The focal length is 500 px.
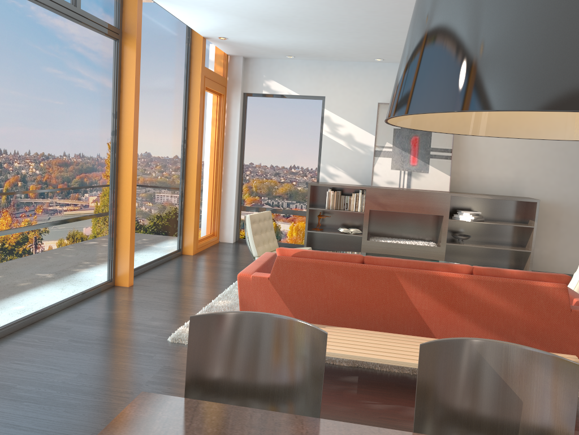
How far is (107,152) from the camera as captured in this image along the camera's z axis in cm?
522

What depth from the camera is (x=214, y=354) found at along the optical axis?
1.77 meters

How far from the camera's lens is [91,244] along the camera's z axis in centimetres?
507

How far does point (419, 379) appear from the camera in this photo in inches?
62.6

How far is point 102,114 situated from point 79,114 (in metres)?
0.39

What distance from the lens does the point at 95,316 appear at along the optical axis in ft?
14.8

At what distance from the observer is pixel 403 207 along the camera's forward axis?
299 inches

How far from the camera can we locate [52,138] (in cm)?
433

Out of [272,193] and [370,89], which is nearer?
[370,89]

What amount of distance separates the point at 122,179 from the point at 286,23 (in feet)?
8.95

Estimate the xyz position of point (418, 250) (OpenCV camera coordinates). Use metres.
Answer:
(1.95, 0.56, 7.61)

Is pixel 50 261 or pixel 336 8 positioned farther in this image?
pixel 336 8

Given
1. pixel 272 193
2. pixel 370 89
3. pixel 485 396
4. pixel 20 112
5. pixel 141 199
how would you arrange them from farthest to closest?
1. pixel 272 193
2. pixel 370 89
3. pixel 141 199
4. pixel 20 112
5. pixel 485 396

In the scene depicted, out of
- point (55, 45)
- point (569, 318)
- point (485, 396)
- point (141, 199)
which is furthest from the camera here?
point (141, 199)

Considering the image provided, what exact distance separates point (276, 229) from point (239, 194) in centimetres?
89

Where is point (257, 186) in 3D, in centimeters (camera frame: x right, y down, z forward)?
(-56, -46, 872)

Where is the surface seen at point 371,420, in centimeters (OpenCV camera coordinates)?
(49, 124, 300)

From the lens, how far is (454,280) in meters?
3.48

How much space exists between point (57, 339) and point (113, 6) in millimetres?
3307

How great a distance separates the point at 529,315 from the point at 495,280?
35 centimetres

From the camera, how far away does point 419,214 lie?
7568 millimetres

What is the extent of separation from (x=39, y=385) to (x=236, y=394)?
2008 millimetres

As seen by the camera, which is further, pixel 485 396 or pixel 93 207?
pixel 93 207
